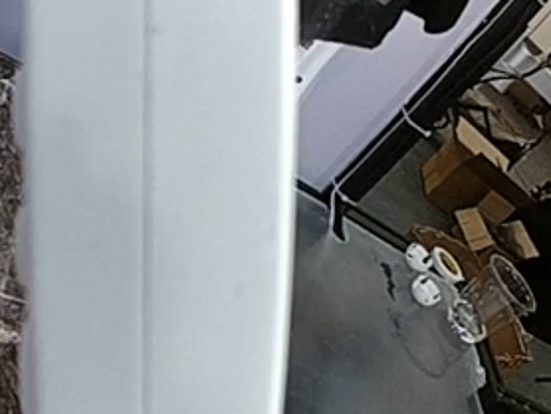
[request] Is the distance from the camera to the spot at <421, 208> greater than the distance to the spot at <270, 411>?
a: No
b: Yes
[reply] b: Yes
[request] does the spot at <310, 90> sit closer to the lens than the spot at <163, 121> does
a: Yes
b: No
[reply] b: No
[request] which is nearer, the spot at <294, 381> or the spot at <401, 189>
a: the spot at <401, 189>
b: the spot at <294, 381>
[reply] b: the spot at <294, 381>
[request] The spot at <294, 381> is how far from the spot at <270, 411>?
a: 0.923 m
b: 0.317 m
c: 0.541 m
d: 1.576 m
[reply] c: 0.541 m
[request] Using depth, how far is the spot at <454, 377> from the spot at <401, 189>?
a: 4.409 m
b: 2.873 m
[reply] b: 2.873 m
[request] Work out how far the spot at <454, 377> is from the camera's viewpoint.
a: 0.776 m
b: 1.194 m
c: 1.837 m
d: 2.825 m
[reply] a: 0.776 m
